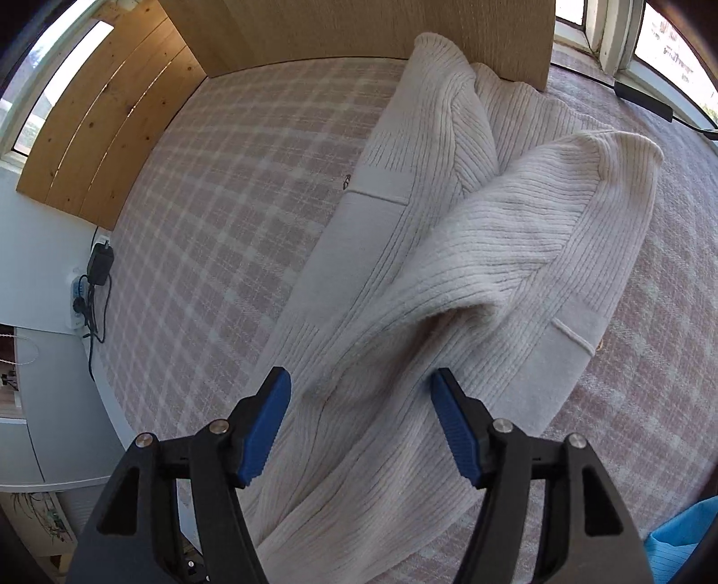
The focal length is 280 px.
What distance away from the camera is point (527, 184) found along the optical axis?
0.11 metres

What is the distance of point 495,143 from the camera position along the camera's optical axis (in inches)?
5.35

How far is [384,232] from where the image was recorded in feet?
0.51

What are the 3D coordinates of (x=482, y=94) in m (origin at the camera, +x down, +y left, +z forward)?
(-0.144, -0.085, 0.140)

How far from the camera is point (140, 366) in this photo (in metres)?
0.25

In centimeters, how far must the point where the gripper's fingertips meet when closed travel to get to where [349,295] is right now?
5.0

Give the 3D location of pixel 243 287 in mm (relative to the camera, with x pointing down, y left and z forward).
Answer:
(-10, 87, 195)

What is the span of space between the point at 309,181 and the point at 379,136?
0.06 meters

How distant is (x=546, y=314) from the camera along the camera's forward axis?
10.5 cm

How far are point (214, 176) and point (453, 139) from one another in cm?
23.2

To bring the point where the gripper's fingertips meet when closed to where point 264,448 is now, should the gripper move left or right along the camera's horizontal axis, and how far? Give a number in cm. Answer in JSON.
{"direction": "left", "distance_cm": 3.3}

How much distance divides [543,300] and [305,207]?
159 millimetres

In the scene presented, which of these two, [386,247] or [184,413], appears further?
[184,413]

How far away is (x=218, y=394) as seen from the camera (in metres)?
0.19

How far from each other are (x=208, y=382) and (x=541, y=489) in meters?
0.25

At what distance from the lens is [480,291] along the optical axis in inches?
4.00

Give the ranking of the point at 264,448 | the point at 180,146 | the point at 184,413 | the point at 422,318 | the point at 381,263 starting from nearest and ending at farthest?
the point at 264,448, the point at 422,318, the point at 381,263, the point at 184,413, the point at 180,146

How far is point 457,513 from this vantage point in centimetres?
10.7

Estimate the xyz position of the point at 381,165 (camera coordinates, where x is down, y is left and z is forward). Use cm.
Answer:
(-8.6, -1.4, 16.2)

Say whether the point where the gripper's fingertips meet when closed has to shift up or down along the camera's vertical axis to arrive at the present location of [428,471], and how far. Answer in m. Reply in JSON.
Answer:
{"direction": "down", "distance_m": 0.048}

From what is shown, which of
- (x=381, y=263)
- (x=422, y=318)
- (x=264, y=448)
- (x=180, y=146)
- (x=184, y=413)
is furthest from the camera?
(x=180, y=146)

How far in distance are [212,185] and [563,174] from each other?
295mm

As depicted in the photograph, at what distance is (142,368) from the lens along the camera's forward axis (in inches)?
9.59

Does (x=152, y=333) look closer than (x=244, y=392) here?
No

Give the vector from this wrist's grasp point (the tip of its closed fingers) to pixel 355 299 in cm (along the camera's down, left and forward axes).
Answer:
(-3.7, 0.4, 2.7)

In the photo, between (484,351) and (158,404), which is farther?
(158,404)

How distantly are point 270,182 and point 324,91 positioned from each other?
0.351ft
